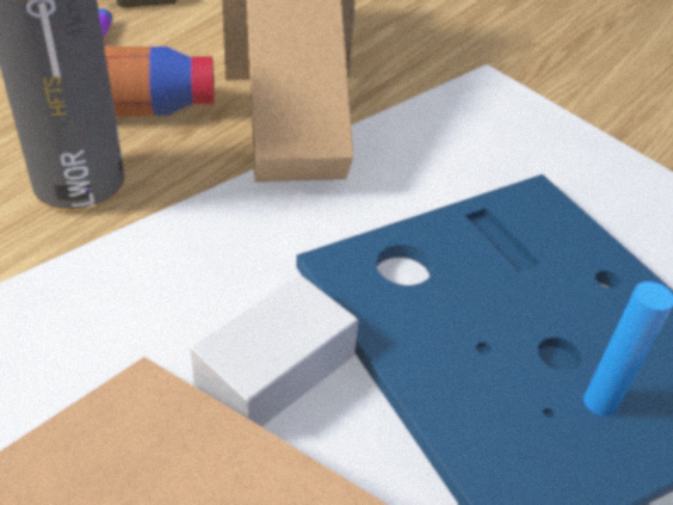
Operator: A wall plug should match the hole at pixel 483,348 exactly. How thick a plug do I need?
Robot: 0.007 meters
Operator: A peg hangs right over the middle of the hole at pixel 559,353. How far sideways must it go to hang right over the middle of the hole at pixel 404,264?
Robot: 0.087 meters
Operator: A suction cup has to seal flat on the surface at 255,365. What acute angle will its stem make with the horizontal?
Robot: 90°
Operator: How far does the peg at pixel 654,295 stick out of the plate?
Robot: 0.069 meters
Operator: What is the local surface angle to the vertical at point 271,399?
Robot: 0°
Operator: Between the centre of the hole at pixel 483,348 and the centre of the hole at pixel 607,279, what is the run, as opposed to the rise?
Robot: 0.084 meters
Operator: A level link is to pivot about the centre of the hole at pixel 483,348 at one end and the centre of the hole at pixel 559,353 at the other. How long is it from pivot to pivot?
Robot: 0.035 meters
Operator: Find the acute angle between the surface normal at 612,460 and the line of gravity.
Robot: 0°
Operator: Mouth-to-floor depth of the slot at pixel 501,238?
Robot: 0.006 meters
